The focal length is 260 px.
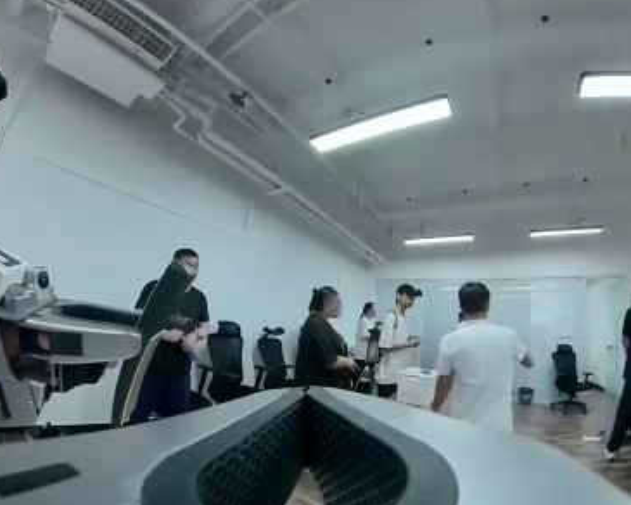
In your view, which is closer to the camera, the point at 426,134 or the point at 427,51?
the point at 427,51

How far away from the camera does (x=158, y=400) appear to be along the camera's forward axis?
1.41 meters

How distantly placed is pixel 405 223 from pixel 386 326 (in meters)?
3.82

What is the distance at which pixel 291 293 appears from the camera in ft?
12.53

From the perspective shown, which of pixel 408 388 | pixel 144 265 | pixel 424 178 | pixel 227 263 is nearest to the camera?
pixel 408 388

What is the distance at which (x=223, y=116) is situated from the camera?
2823mm

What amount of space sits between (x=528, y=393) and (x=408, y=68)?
540.2cm

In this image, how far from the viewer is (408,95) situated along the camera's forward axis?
8.386 ft

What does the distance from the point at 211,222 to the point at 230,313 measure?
109.0 centimetres

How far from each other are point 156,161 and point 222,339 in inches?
78.68

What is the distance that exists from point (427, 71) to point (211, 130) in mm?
2168

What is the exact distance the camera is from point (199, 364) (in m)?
2.22

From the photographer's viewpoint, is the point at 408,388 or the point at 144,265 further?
the point at 144,265

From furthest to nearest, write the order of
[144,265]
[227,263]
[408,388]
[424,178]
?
1. [424,178]
2. [227,263]
3. [144,265]
4. [408,388]

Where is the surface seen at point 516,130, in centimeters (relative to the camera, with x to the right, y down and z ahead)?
(251.7, -154.9, 267.6)

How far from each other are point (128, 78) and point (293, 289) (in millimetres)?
3204

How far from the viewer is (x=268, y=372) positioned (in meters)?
3.08

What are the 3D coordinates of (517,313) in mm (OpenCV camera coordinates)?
(3821, 1122, 4157)

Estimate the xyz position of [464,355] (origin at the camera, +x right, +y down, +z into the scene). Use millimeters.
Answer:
(779, 530, 1204)

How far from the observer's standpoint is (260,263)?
339.0 cm

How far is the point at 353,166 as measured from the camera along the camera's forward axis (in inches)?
161.28

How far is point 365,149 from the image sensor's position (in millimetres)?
3630

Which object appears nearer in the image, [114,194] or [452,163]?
[114,194]
